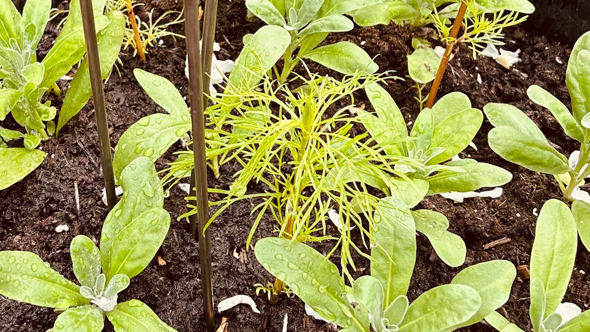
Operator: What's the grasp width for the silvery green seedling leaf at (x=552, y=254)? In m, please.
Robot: 0.035 meters
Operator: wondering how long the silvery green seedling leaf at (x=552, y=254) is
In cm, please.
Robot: 10.1 centimeters
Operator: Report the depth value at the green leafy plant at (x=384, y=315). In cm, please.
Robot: 87.7 centimeters
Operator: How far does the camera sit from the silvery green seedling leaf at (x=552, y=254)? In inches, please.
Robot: 35.7 inches
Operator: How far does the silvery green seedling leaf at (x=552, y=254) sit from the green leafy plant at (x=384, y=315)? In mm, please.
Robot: 147 millimeters
